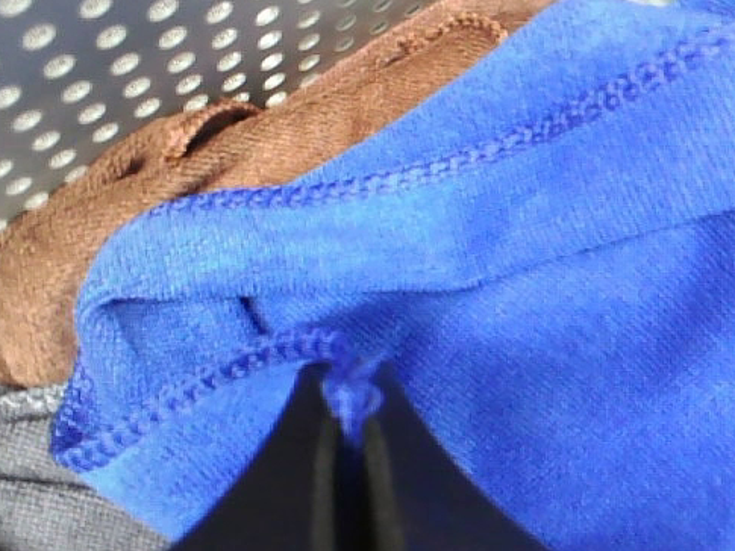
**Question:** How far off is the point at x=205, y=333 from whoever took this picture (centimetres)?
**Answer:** 15.3 centimetres, roughly.

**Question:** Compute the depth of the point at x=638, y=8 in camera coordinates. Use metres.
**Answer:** About 0.155 metres from the camera.

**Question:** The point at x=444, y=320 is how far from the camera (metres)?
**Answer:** 0.157 metres.

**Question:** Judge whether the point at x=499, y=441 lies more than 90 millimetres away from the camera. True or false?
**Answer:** true

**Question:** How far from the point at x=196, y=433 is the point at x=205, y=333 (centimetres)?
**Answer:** About 2.8 centimetres apart.

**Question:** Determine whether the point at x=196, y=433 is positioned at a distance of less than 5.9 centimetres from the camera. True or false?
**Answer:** false

